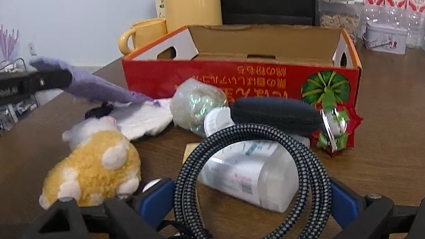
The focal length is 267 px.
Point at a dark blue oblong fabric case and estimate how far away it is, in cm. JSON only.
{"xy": [275, 116], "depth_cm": 19.6}
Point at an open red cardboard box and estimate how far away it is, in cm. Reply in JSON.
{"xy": [241, 82], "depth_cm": 32.6}
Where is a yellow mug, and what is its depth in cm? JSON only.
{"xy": [145, 36], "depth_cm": 59.2}
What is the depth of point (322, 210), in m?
0.12
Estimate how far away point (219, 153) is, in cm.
20.9
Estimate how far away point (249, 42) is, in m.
0.53
